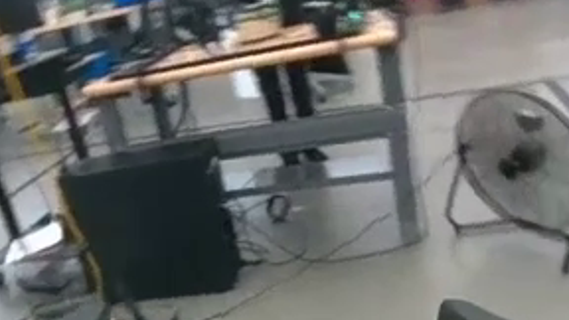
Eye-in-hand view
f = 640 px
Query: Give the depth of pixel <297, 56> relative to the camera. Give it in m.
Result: around 2.44 m
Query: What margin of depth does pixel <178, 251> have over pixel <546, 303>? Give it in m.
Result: around 0.38 m
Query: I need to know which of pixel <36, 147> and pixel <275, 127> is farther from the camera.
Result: pixel <36, 147>
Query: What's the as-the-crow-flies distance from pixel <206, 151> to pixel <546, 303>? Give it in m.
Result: around 1.27 m
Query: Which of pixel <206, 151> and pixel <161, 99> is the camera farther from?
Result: pixel <161, 99>
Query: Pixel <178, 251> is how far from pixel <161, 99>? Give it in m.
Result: around 1.11 m
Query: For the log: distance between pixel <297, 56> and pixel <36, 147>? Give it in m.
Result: around 3.23 m
